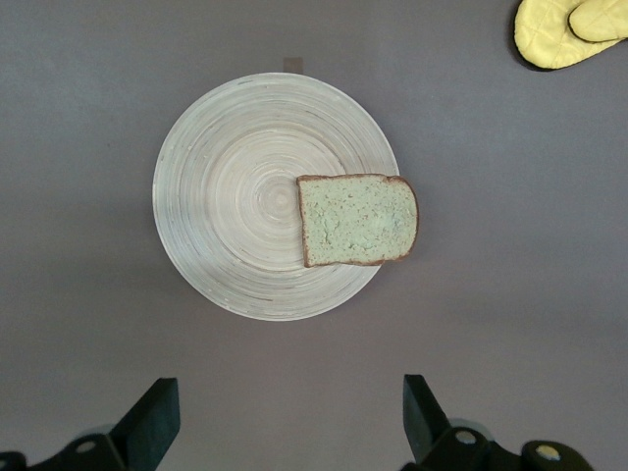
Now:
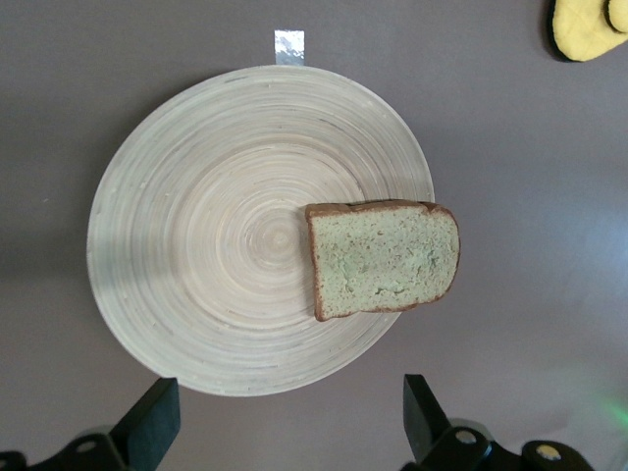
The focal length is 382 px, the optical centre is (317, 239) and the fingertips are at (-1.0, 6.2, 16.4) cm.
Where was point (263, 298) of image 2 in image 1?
[267, 245]
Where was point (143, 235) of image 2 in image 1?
[188, 183]
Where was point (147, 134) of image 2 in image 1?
[192, 115]
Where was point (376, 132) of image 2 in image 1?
[348, 121]
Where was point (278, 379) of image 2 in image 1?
[271, 310]
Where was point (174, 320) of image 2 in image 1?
[202, 247]
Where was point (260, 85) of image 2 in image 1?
[261, 86]
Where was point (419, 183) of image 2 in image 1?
[386, 161]
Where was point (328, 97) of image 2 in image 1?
[308, 94]
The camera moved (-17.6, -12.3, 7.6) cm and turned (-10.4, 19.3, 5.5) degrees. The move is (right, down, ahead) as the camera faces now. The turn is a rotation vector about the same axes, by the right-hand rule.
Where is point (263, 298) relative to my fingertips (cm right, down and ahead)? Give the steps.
Match in image 1: (267, 245)
Lens distortion: small
Corrected for the turn = (267, 245) rotated by (10.4, -19.3, -5.5) degrees = (120, 183)
Disparity in x = 120 − 263 = -143 px
Pixels from centre = 120 − 317 = -197 px
Depth = (focal length × move right − pixels from centre × move ahead) ÷ disparity = (382 × (-17.6) − (-197) × 7.6) ÷ (-143) = (-6723.2 − (-1497.2)) ÷ (-143) = -5226 ÷ (-143) = 36.5 cm
Right of the camera = (x − centre x) × depth ÷ focal length = (263 − 317) × 36.5 ÷ 382 = -5.2 cm
Down from the camera = (y − centre y) × depth ÷ focal length = (298 − 239) × 36.5 ÷ 382 = 5.6 cm
From the fingertips = (right, down, depth) − fingertips = (-5.2, 5.6, 36.5) − (-1.0, 6.2, 16.4) = (-4.2, -0.6, 20.1) cm
Is that point where the fingertips would close? no
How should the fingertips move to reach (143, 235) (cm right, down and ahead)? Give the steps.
Match in image 1: (188, 183)
Lens distortion: small
Corrected for the turn = (188, 183) rotated by (10.4, -19.3, -5.5) degrees = (-3, 112)
Disparity in x = -3 − 143 = -146 px
Pixels from centre = -3 − 317 = -320 px
Depth = (focal length × move right − pixels from centre × move ahead) ÷ disparity = (382 × (-17.6) − (-320) × 7.6) ÷ (-146) = (-6723.2 − (-2432)) ÷ (-146) = -4291.2 ÷ (-146) = 29.4 cm
Right of the camera = (x − centre x) × depth ÷ focal length = (143 − 317) × 29.4 ÷ 382 = -13.4 cm
Down from the camera = (y − centre y) × depth ÷ focal length = (235 − 239) × 29.4 ÷ 382 = -0.3 cm
From the fingertips = (right, down, depth) − fingertips = (-13.4, -0.3, 29.4) − (-1.0, 6.2, 16.4) = (-12.4, -6.5, 13.0) cm
Is that point where the fingertips would close? no
